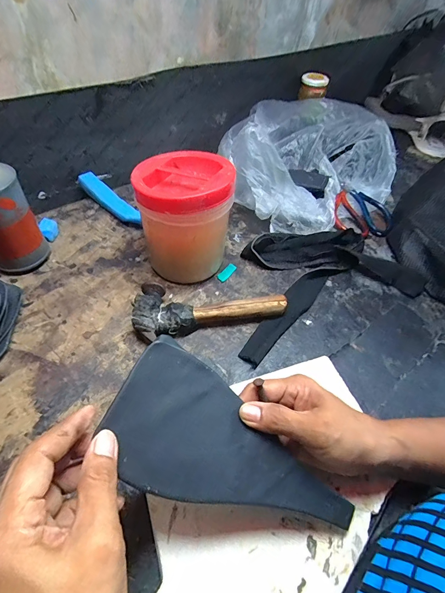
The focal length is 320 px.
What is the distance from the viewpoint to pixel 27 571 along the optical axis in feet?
0.447

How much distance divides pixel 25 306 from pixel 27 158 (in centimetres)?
26.0

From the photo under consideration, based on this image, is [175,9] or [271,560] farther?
[175,9]

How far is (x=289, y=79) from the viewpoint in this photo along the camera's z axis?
69.6 centimetres

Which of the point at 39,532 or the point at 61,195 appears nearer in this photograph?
the point at 39,532

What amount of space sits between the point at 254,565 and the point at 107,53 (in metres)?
0.655

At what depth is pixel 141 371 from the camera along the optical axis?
0.741ft

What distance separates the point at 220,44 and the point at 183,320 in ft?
1.744

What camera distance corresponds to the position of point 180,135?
648 millimetres

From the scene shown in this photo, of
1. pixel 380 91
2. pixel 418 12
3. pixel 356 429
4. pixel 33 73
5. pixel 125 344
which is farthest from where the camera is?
pixel 380 91

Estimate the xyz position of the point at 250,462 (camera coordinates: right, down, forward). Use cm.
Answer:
(2.1, 12.4, 23.9)

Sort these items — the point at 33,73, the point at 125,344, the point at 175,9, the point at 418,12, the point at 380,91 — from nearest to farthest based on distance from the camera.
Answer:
the point at 125,344 < the point at 33,73 < the point at 175,9 < the point at 418,12 < the point at 380,91

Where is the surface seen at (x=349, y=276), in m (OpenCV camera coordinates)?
(0.192, -0.030, 0.480)

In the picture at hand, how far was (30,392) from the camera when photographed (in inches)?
13.37

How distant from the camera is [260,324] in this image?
414 millimetres

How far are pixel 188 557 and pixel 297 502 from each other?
94 mm

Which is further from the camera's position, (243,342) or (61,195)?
(61,195)

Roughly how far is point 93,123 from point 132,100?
76 mm

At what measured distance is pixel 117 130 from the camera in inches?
22.01

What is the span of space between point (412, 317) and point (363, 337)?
3.47 inches

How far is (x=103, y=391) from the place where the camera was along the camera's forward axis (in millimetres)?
346

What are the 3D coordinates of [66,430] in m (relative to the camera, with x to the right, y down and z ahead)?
(-0.093, 0.080, 0.190)

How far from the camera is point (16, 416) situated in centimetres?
32.3
